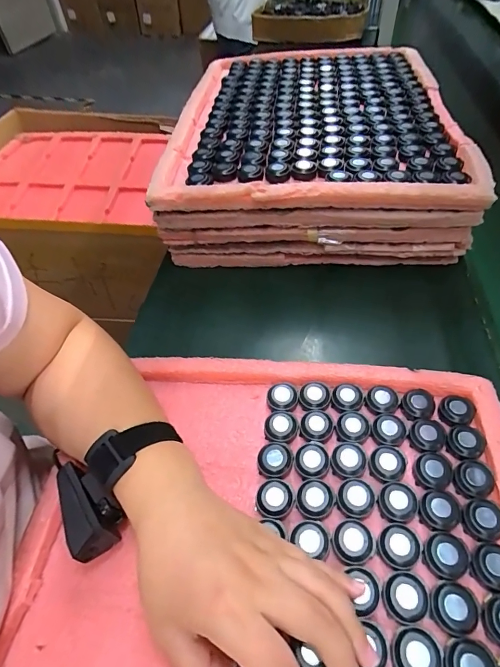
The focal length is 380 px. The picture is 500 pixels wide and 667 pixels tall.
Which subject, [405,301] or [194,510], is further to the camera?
[405,301]

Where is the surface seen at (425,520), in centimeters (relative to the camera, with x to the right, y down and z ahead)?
(13.3, 14.1, 28.2)

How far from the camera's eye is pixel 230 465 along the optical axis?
0.332 m

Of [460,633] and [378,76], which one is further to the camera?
[378,76]

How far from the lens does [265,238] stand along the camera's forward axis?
0.468m

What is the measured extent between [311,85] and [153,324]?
1.523 feet

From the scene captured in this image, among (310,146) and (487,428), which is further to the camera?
(310,146)

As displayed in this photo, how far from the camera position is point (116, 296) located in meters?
0.807

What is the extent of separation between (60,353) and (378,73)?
66.1cm

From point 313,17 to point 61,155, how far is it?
1006mm

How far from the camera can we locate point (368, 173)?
0.425 meters

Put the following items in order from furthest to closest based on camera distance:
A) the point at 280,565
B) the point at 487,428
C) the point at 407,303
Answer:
the point at 407,303
the point at 487,428
the point at 280,565

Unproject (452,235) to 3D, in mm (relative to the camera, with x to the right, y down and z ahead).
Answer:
(237, -115, 435)

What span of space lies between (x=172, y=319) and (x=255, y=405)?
28.6 centimetres

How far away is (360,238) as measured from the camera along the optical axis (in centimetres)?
45.3

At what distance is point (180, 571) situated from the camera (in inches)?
8.74

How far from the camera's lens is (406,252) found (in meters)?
0.467

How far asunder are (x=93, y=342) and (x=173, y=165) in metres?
0.252

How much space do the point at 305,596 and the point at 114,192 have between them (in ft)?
2.779

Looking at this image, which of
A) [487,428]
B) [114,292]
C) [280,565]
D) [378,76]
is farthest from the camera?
[114,292]

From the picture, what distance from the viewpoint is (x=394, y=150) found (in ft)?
1.499

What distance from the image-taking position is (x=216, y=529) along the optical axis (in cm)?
23.8

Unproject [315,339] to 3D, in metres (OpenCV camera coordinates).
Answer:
(0.101, 0.009, 0.581)
